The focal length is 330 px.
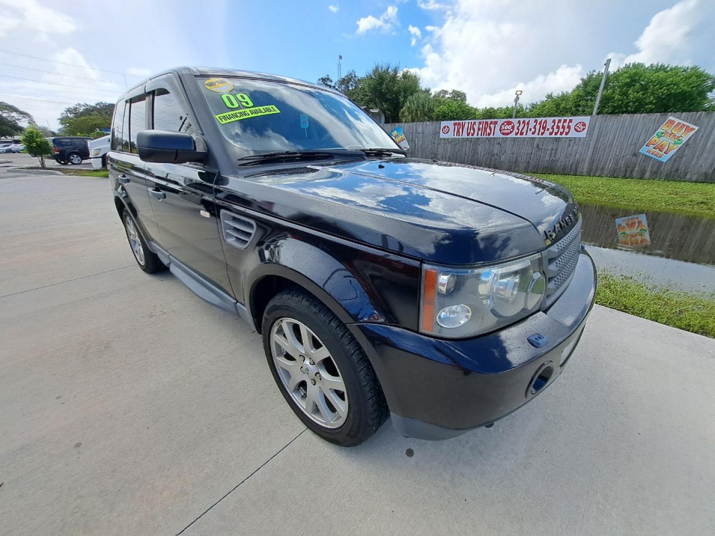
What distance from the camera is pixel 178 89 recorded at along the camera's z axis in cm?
204

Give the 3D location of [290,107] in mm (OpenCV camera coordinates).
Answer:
(-457, -1091, 2217)

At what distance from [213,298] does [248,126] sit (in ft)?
3.76

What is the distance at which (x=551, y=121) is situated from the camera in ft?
37.9

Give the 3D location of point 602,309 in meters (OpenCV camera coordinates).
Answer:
(2.14, 0.36, 2.86)

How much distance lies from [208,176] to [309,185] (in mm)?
710

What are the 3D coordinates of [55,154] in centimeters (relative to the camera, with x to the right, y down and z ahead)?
(-1952, -734, 2112)

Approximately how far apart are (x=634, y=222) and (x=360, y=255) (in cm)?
686

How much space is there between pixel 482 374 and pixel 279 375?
117 cm

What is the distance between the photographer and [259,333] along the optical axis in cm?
191

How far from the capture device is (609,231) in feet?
17.6

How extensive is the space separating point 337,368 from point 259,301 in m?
0.68

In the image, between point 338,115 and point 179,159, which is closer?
point 179,159

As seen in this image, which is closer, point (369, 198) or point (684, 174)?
point (369, 198)

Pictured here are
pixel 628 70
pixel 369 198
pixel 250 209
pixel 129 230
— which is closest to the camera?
pixel 369 198

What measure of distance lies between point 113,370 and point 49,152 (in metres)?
25.3

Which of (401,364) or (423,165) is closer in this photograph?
(401,364)

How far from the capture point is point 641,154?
34.5ft

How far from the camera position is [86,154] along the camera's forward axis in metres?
22.5

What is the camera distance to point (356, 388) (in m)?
1.37

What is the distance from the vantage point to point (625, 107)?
27.7 metres

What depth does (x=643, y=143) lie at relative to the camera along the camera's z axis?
34.1ft

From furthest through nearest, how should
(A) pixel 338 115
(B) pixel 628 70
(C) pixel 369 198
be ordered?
(B) pixel 628 70 > (A) pixel 338 115 > (C) pixel 369 198
